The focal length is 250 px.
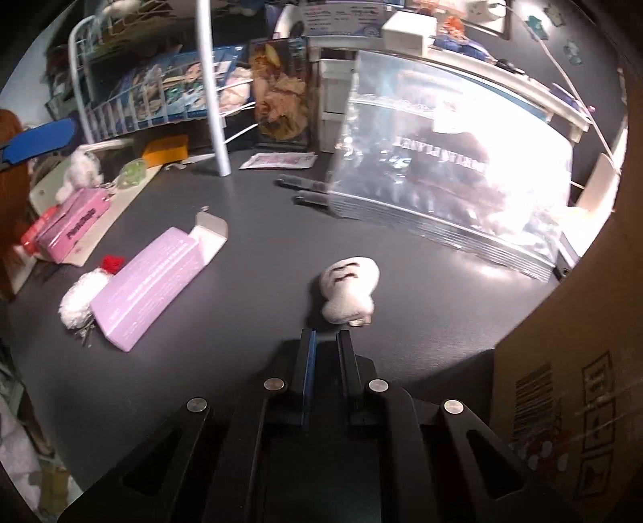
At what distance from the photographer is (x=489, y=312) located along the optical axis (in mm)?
142

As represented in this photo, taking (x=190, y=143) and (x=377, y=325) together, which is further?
(x=190, y=143)

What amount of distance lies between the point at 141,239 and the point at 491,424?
0.987 feet

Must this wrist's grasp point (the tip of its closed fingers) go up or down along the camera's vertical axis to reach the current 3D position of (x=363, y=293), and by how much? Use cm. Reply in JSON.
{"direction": "up", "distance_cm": 2.7}

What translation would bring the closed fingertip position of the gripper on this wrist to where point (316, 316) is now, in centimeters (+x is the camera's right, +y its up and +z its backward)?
(-0.4, 1.2, -1.3)

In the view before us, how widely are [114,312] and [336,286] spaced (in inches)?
5.28

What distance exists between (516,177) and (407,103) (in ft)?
0.378

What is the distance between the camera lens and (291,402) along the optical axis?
0.233 ft

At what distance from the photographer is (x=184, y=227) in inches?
7.72

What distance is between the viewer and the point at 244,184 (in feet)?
0.783

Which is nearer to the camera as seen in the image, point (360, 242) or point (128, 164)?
point (360, 242)

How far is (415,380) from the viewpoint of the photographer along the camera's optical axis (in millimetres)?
116

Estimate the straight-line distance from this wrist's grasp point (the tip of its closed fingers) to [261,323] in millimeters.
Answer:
38

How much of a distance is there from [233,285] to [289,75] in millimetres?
254

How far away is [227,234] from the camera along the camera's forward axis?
188mm

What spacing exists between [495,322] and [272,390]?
0.490 feet

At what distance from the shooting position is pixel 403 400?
0.219 ft

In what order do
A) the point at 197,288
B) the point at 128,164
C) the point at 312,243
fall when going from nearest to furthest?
the point at 197,288 → the point at 312,243 → the point at 128,164

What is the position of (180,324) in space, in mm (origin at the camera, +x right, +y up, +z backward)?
(-89, -31, -136)

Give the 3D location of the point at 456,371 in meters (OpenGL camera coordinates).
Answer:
(0.077, -0.056, -0.118)

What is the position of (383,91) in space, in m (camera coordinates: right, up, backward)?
(0.054, 0.157, -0.164)

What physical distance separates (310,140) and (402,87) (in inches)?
5.94

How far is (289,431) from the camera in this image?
6.4cm

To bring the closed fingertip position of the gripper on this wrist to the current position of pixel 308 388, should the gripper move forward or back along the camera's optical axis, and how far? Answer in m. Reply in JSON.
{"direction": "back", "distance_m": 0.051}

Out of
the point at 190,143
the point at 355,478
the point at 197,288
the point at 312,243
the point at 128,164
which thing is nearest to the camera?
the point at 355,478

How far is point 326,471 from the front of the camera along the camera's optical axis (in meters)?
0.087

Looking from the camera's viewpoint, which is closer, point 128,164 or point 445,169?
point 445,169
